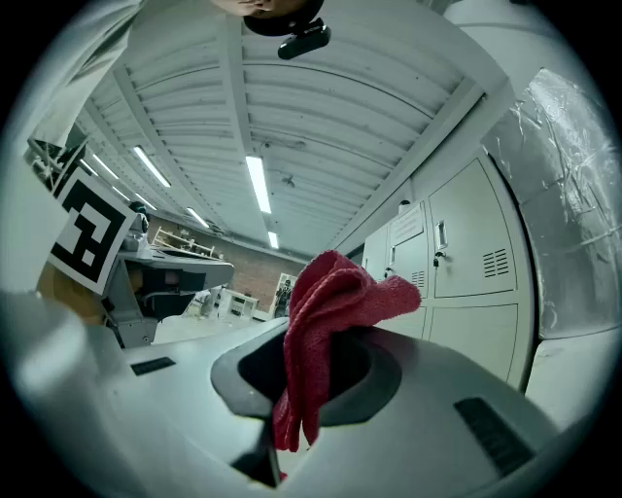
point 391,257 distance to camera: 0.7 meters.
camera-nearest of point 264,193 and point 304,115: Point 304,115.
point 315,207 depth from viewpoint: 2.8 meters.
point 261,120 distance to camera: 1.3 meters.
measured depth of point 261,293: 4.8 meters.
point 261,120 to point 300,205 straight line: 1.7 meters.
depth of point 300,205: 2.8 meters.
